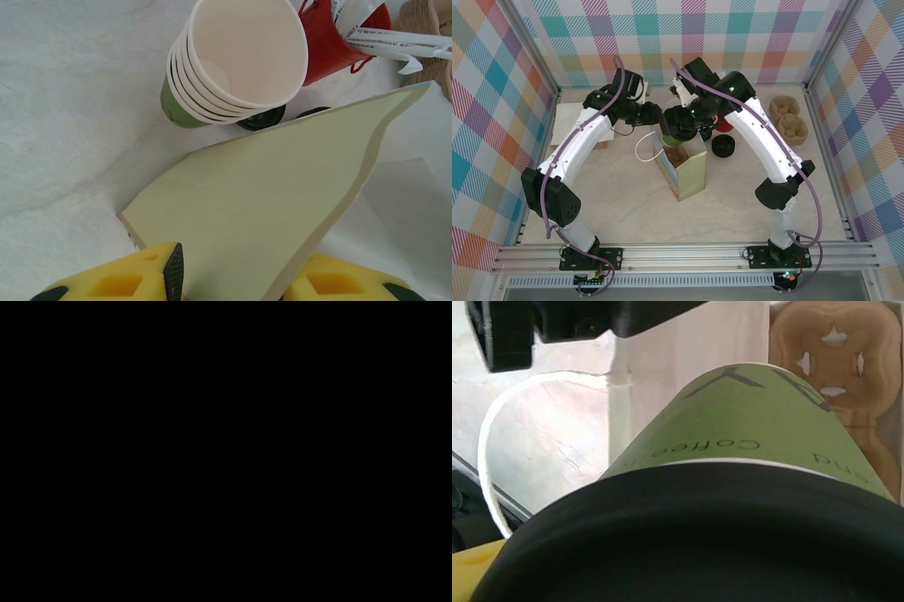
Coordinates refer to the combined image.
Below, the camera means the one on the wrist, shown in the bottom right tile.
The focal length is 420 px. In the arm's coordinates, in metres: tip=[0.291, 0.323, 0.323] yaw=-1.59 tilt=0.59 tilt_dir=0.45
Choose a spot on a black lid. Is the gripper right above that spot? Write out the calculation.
Black lid: at (723, 569)
Going straight down, the gripper lands at: (725, 556)
Offset right in the picture ≈ 0.010 m
Offset up in the picture ≈ 0.009 m (measured in the arm's xy plane; from this camera angle, the point appears below the landing spot)
Picture right, in the arm's axes = (cos(yaw), sin(yaw)) = (cos(-1.59), sin(-1.59)) = (-0.019, -1.000)
Picture up, in the arm's axes = (-sin(yaw), cos(yaw)) = (1.000, -0.019)
Move = offset right * picture right + offset up * picture up = 0.010 * (-0.019, -1.000) + 0.009 * (1.000, -0.019) = (0.009, -0.010) m
New position = tip + move = (0.291, 0.323) + (0.009, -0.010) = (0.300, 0.313) m
Length of the move = sqrt(0.009^2 + (-0.010)^2) = 0.013 m
Lined up (within 0.02 m)? 0.013 < 0.02, so yes
